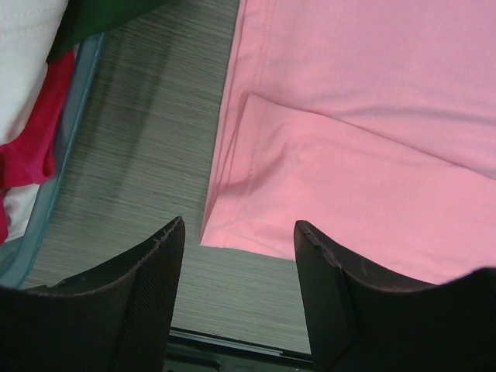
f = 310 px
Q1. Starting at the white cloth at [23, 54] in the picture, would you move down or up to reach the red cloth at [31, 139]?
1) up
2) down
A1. 2

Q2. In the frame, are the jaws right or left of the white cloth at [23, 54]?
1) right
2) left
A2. 1

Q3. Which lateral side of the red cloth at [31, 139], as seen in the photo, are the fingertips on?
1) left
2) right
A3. 2

